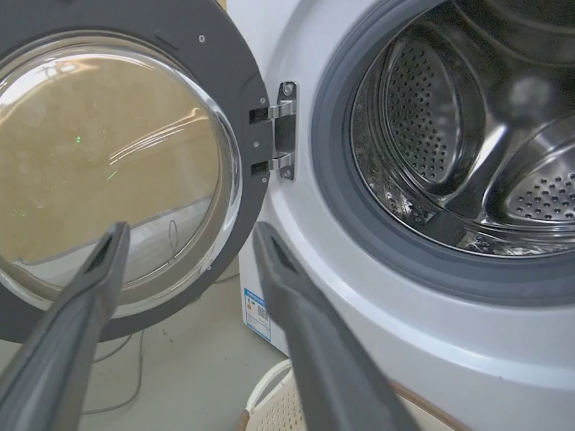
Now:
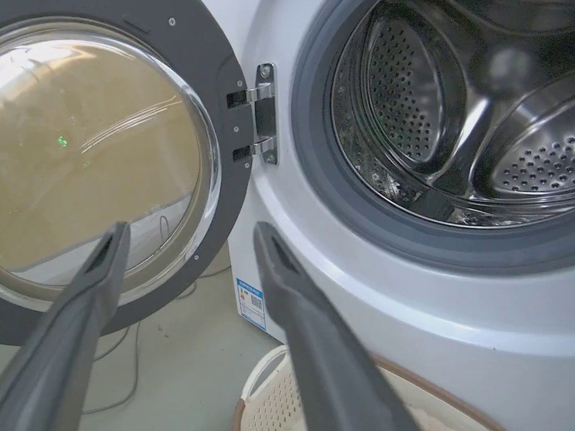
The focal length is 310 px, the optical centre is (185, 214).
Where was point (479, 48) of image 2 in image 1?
[500, 75]
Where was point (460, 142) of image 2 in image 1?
[476, 166]
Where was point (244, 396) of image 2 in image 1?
[248, 407]
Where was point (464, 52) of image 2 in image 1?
[485, 78]
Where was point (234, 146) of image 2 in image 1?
[253, 161]
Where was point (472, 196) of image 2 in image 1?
[484, 220]
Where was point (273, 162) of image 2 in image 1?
[289, 177]
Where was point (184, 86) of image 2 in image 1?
[210, 102]
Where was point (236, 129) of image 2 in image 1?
[256, 144]
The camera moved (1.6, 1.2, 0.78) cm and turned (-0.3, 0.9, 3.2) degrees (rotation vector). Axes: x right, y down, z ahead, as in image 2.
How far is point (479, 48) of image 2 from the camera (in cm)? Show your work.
Same point in image 1: (500, 75)
Lens distortion: too large to triangulate
Estimated depth ≈ 50.8 cm
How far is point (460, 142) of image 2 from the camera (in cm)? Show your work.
Same point in image 1: (476, 166)
Lens distortion: too large to triangulate
Estimated depth ≈ 58.2 cm
